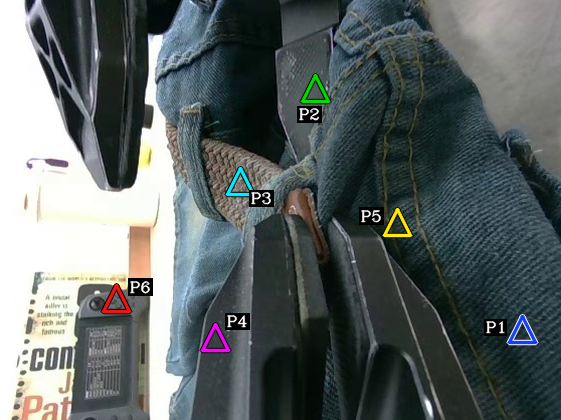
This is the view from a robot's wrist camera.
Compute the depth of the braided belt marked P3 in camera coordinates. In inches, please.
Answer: 5.7
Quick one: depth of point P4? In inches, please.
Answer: 2.4
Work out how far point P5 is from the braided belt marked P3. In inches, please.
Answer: 2.6
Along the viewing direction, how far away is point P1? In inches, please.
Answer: 2.9
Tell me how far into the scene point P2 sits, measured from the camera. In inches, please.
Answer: 5.0
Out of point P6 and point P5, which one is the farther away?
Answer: point P6
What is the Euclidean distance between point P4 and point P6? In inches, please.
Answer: 23.5
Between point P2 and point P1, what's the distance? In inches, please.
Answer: 3.5
